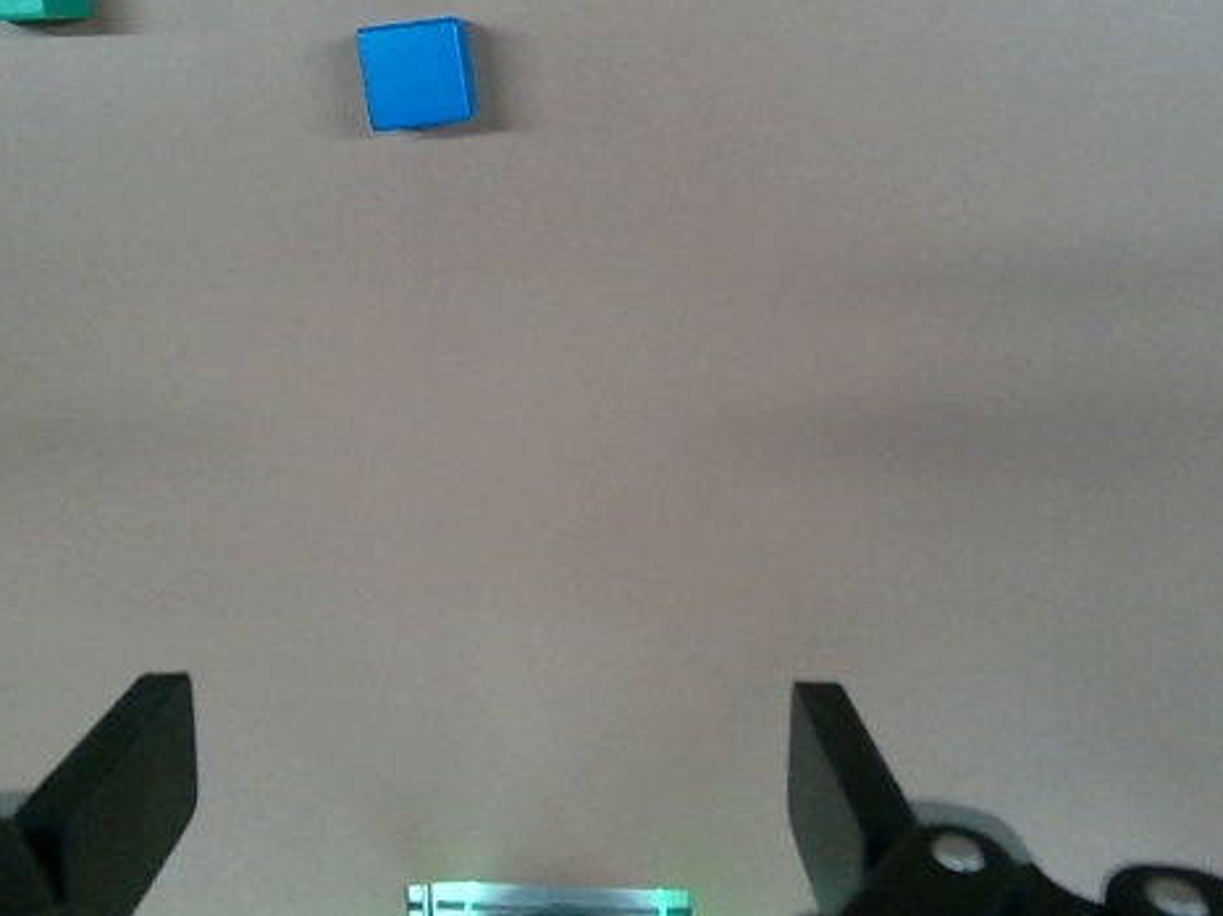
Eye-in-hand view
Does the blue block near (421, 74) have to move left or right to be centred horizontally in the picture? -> right
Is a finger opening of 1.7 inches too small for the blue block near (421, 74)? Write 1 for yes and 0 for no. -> 1
